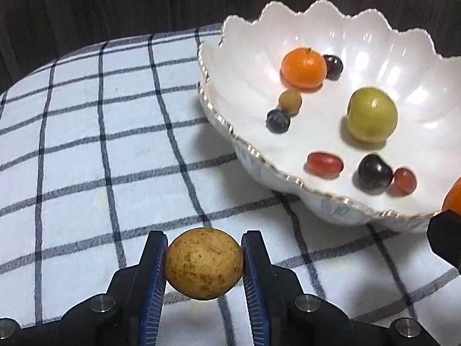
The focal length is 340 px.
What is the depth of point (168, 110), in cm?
32.2
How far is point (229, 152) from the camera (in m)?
0.283
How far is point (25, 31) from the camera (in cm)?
46.7
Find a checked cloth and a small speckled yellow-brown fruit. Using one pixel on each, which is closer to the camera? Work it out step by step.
Checked cloth: pixel (77, 166), depth ≈ 27.2 cm
Small speckled yellow-brown fruit: pixel (204, 263), depth ≈ 10.2 cm
Comparison: 10.2 < 27.2
Closer to the camera: small speckled yellow-brown fruit
